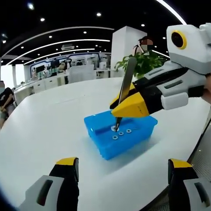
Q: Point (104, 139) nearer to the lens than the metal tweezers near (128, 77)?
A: no
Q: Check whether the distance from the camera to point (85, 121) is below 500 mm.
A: yes
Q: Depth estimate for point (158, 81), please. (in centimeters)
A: The camera is 11.4 cm from point (158, 81).
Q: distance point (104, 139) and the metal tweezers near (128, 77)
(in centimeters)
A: Around 18.9 cm.
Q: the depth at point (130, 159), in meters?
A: Roughly 0.180 m from the viewpoint.
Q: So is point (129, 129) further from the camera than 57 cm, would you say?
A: no
